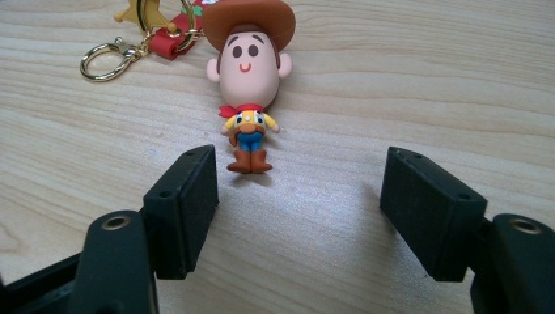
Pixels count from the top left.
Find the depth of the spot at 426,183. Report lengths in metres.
about 0.071 m

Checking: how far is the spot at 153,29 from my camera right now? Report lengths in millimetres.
about 141 mm

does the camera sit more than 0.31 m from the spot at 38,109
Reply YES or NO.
NO

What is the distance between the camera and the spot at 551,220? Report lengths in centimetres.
about 10.5 cm

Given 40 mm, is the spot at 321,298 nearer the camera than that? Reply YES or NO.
NO

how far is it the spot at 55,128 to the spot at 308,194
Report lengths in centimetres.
about 11.1 cm

